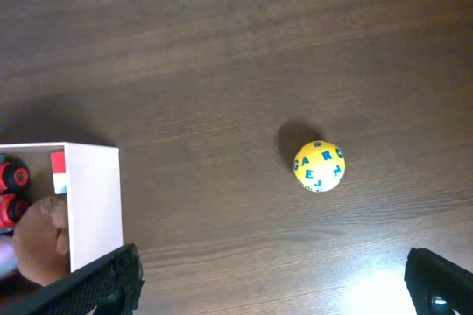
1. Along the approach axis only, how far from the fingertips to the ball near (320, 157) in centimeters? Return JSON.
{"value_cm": 24.0}
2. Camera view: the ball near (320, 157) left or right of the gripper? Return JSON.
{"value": "right"}
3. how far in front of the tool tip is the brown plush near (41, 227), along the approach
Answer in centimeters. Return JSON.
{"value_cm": 18.7}
